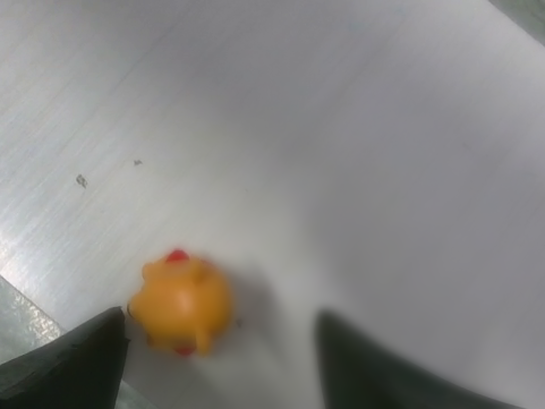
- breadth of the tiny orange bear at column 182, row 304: 3 cm
